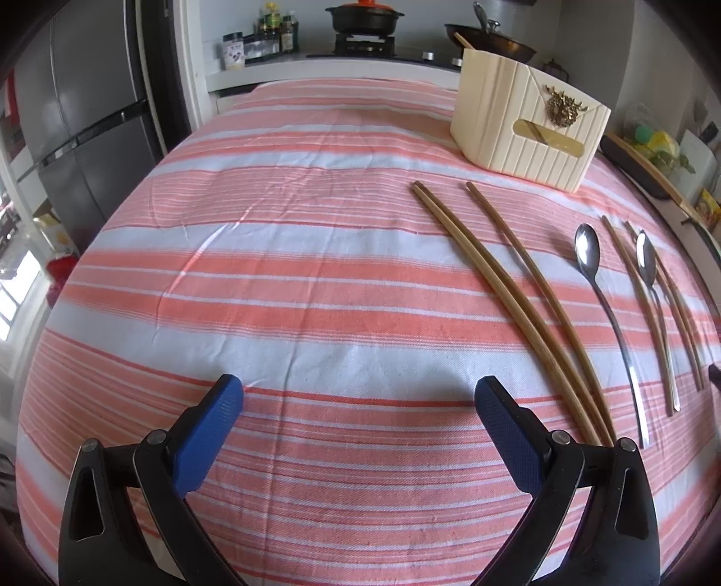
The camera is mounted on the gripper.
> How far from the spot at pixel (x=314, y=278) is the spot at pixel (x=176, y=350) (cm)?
It's about 8 cm.
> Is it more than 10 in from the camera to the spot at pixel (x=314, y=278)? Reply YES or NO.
NO
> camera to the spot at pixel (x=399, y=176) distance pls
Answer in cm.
Approximately 22 cm.
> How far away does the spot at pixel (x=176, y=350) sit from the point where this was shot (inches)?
Looks like 5 in.
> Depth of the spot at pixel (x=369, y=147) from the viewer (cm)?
Estimated at 25 cm.
